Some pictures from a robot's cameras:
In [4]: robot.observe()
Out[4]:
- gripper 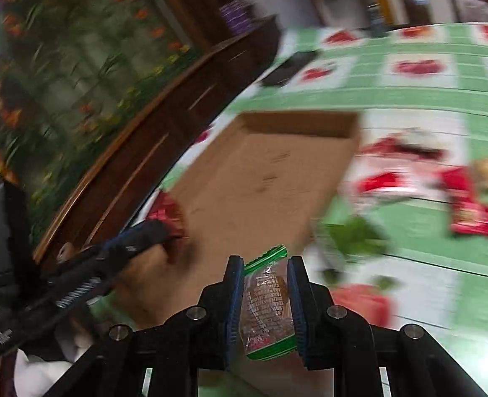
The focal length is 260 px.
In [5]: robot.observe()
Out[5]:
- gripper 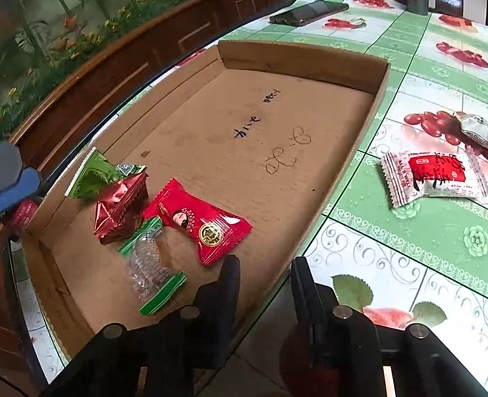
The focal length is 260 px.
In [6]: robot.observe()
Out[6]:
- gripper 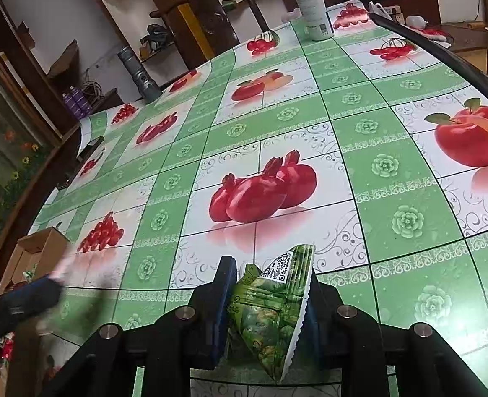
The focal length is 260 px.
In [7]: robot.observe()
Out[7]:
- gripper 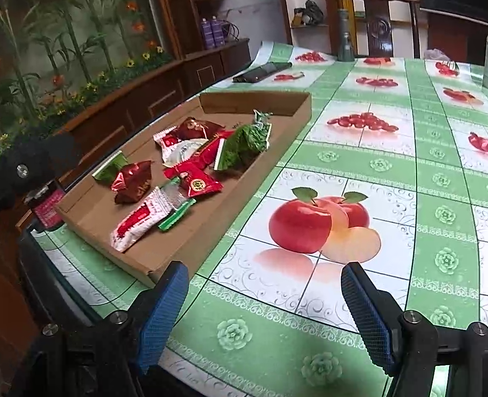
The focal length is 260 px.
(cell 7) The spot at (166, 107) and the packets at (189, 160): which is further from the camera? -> spot at (166, 107)
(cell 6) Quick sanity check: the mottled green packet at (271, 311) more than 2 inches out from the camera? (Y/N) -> Y
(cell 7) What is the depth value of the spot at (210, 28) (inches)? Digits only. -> 54.1
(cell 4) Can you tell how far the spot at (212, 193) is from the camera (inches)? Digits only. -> 13.6
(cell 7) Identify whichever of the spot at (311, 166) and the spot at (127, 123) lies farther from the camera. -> spot at (127, 123)
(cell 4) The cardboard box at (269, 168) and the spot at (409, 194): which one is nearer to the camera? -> spot at (409, 194)
